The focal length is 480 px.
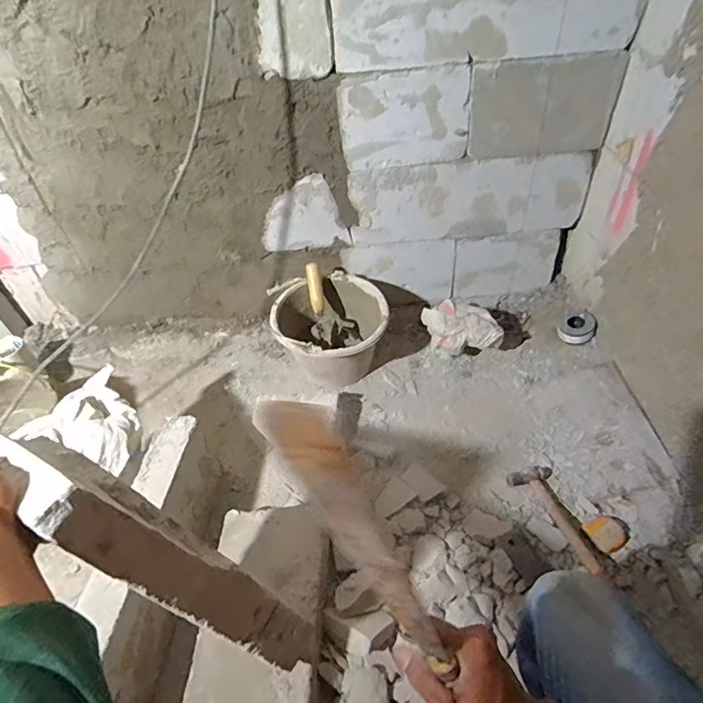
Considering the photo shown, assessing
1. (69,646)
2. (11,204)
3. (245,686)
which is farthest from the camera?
(11,204)

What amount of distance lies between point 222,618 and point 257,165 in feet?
3.027

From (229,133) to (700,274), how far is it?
964 millimetres

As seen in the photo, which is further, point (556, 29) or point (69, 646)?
point (556, 29)

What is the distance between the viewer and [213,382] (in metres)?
1.290

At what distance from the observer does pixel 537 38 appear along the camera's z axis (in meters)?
0.969

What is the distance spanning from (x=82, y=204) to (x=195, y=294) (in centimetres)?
34.6

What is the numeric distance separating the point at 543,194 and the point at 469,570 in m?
0.889

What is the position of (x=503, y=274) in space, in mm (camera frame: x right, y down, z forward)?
(435, -221, 1382)

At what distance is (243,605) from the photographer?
600mm

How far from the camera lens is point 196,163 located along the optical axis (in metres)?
1.107

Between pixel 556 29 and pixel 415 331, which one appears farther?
pixel 415 331

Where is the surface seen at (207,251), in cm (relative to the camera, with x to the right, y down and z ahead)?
(-37.6, -26.1, 126.2)

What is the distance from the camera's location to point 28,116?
1.026 meters

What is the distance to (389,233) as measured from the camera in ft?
4.165

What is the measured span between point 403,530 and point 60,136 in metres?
1.108

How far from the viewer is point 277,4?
906 millimetres

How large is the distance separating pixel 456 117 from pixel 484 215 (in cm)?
24.5

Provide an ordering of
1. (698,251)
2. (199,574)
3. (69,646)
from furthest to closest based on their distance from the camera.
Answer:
(698,251), (199,574), (69,646)

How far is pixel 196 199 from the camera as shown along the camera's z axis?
116.1cm

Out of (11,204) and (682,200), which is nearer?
(682,200)

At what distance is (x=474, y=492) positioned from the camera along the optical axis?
3.362ft

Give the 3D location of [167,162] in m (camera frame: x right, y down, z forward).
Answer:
(-0.422, -0.433, 1.111)
